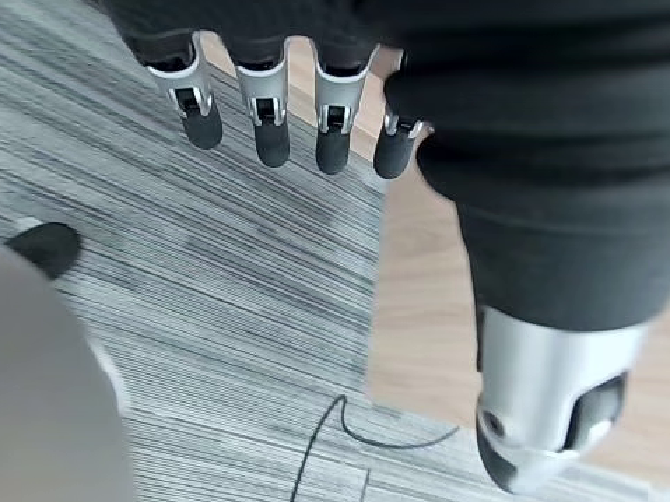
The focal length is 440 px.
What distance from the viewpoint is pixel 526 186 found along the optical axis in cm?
5.7

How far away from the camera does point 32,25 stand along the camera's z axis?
539mm

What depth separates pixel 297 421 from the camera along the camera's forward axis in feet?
2.140

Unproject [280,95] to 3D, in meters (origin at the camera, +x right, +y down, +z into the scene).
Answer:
(-0.019, -0.055, 0.157)

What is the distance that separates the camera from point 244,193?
0.663m

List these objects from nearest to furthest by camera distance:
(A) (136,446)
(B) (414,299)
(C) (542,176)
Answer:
(C) (542,176)
(A) (136,446)
(B) (414,299)

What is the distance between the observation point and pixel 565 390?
7.0cm

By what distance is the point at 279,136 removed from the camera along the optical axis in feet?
0.584

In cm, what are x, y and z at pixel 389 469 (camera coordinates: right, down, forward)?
(9.1, 36.5, 72.6)

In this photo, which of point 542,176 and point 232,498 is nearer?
point 542,176

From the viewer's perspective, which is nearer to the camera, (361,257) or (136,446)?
(136,446)

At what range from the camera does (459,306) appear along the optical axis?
1.838ft

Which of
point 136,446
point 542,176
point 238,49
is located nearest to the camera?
point 542,176

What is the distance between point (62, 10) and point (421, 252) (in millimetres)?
577

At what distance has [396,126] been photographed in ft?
0.490

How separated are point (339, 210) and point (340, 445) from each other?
15.14 inches

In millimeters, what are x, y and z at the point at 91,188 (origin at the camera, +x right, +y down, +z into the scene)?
(-314, -82, 549)

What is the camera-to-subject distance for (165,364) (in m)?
0.565

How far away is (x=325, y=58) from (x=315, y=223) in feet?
1.952

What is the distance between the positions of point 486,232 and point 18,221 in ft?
1.939

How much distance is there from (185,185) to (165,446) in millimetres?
358
